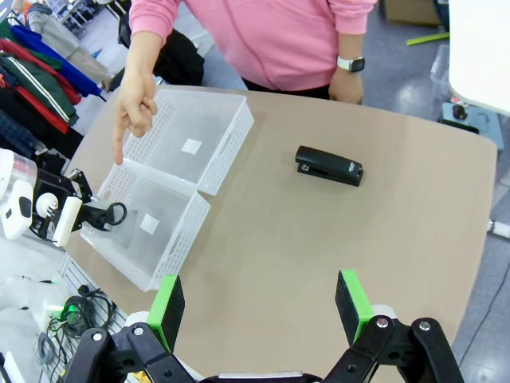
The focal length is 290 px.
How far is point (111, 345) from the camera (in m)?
0.084
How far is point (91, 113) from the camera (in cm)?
277.0
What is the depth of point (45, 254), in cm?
107.2
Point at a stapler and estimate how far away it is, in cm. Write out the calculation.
Position in the image: (328, 164)
Opposite edges: (295, 157), (362, 174)
Size in pixels = sqrt((362 - 295)^2 + (174 - 157)^2) = 69 px
Real size: about 11.7 cm
Distance = focal length * real size / size in pixels = 290 * 11.7 / 69 = 49.2 cm
